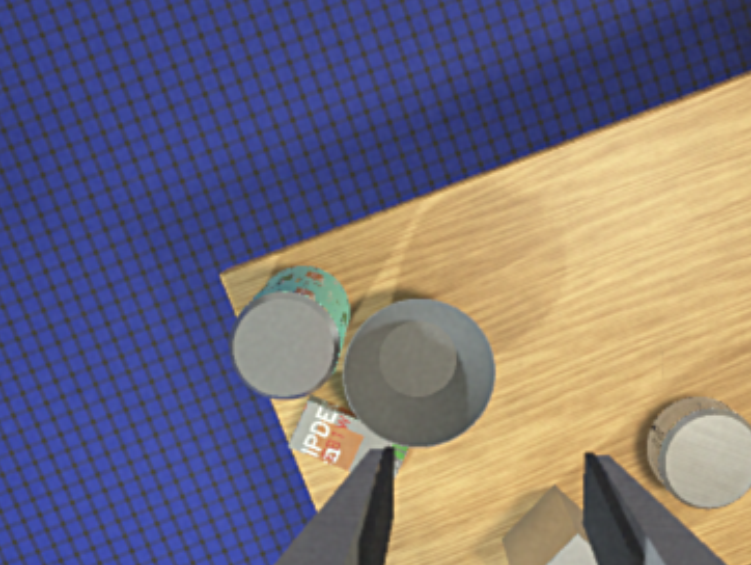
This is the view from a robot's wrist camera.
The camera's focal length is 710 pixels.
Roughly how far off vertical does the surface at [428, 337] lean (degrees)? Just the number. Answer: 89
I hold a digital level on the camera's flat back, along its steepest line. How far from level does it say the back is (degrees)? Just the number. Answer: 11
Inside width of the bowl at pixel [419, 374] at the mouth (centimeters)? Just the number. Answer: 11.5
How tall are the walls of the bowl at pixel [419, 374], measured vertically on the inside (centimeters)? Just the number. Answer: 3.8
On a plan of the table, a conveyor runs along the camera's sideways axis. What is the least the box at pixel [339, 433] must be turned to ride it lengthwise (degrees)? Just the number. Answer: 23
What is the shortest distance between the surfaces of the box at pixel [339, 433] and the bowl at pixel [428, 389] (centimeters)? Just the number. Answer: 1.8
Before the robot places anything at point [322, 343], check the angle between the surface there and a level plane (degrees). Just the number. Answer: 2
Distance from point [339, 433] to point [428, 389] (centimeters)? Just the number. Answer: 8.0
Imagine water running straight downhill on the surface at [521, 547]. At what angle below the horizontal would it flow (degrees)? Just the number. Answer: 90
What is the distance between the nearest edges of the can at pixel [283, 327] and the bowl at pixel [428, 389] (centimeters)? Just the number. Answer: 0.5
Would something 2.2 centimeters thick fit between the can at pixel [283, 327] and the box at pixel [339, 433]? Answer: Yes.
